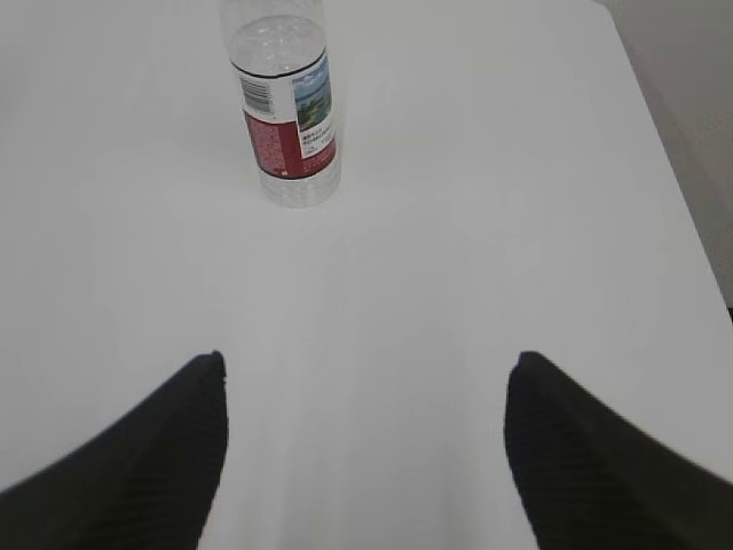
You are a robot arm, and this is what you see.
depth from camera for the spot at pixel (473,191)
Answer in a sentence. Its depth is about 0.438 metres.
Quick one: depth of the spot at pixel (410,152)? Answer in a sentence. The camera is 0.464 metres from the spot at pixel (410,152).
So how far away from us is the spot at pixel (78,489) in this picture? Tell me briefly. 0.071 metres from the camera.
What distance is there between the spot at pixel (78,489) and the spot at pixel (473,191)? Tell me briefly. 0.394 metres
How far from the spot at pixel (537,433) is the spot at pixel (305,364)? Tell me briefly. Around 0.265 metres.
Say the depth of the spot at pixel (519,325). Tell me briefly. 0.368 metres or so.
What's the 3D distance the spot at pixel (683,449) to the spot at pixel (519,325)? Tell me briefly. ~0.112 metres
